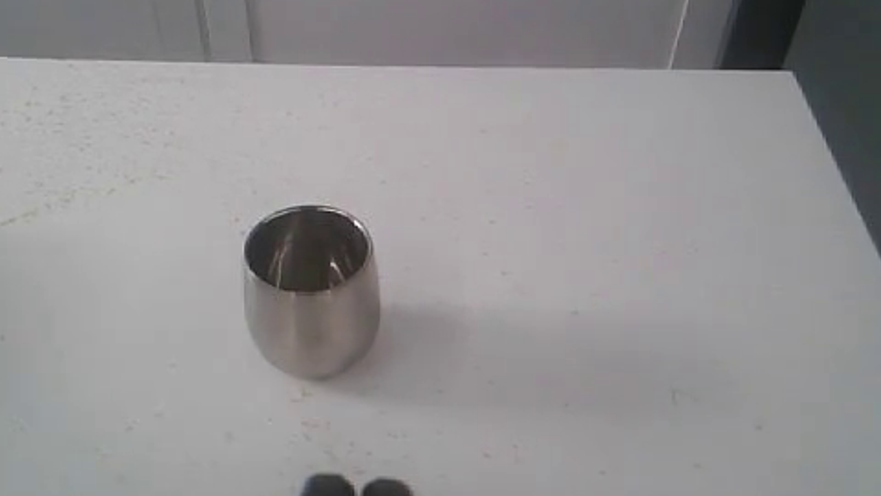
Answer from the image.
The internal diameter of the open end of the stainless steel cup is 61 mm.
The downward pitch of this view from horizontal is 43°.
